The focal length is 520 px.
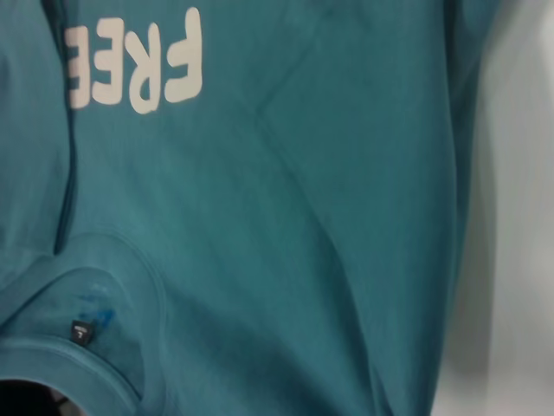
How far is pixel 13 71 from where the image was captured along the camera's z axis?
1.344ft
